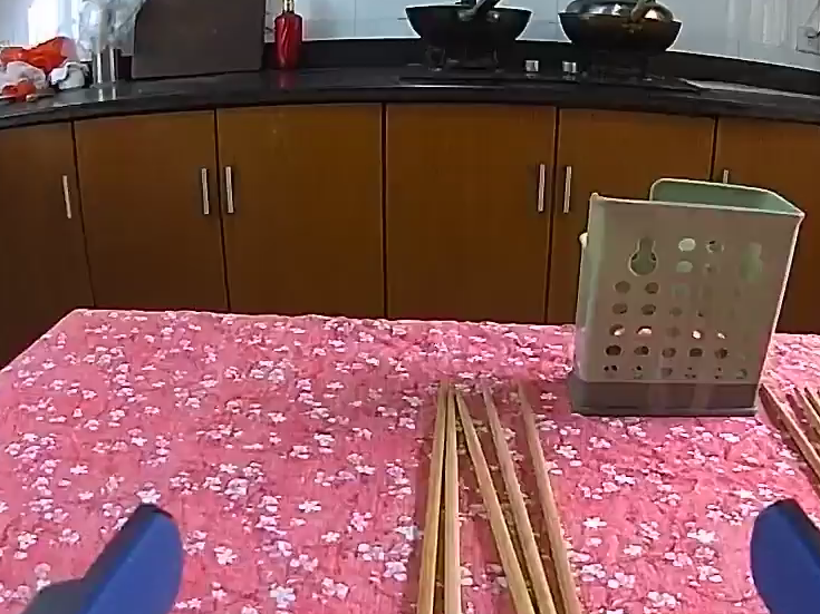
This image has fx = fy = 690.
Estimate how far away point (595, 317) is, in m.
0.42
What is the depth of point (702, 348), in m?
0.42
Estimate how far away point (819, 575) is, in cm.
8.7
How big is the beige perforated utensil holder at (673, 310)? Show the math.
True size ≈ 15.9 cm
Opposite edges: (675, 416), (696, 181)
Apparent size = √((696 - 675)² + (416 - 181)²) = 236 px
